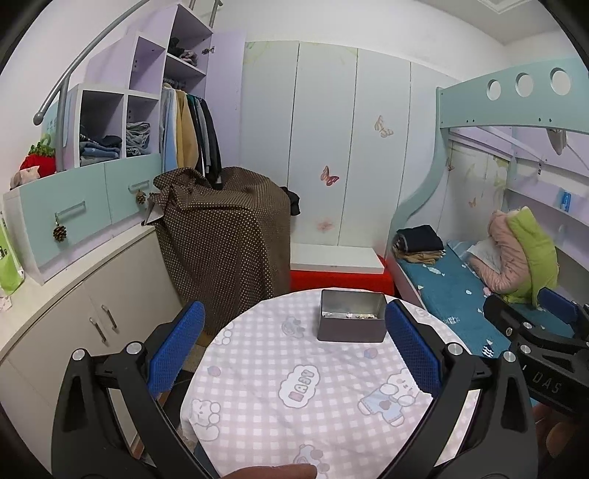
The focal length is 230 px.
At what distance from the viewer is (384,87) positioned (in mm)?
1190

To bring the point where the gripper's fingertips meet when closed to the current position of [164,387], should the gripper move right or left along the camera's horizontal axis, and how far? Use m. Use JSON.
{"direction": "left", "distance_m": 0.049}

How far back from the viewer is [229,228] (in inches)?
31.90

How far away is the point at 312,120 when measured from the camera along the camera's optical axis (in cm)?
132.6

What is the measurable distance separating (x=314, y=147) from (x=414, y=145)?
27.92 inches

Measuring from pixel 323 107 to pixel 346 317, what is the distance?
4.265 ft

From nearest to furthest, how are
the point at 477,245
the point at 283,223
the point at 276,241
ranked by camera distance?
the point at 276,241
the point at 283,223
the point at 477,245

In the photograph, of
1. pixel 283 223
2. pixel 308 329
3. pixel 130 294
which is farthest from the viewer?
pixel 283 223

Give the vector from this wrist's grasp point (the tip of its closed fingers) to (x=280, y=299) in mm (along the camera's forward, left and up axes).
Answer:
(422, 36, -120)

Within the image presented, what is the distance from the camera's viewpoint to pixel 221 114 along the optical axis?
1263mm

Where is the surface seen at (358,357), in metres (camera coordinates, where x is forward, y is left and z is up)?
(0.382, -0.123, -0.233)

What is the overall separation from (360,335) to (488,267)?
4.198 ft

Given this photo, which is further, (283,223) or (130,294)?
(283,223)

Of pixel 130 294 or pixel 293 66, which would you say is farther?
pixel 293 66

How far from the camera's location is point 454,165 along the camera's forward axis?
1.325 m

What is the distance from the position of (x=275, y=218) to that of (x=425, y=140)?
120.9 cm

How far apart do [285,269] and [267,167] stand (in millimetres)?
698

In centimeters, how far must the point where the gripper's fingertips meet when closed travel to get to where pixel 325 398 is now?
28.8

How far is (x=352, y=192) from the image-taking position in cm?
148.9

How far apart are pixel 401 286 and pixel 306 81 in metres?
1.446

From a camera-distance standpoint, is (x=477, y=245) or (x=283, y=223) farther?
(x=477, y=245)

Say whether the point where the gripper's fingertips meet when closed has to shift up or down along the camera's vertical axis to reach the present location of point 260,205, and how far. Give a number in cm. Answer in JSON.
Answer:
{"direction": "up", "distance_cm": 15.9}

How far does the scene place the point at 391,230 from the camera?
60.61 inches

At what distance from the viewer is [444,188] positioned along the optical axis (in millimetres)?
1400

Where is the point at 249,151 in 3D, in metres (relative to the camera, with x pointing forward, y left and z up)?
(1.418, 0.307, 0.576)

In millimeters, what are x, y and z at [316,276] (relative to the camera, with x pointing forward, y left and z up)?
(1333, -128, -230)

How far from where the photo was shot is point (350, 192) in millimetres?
1492
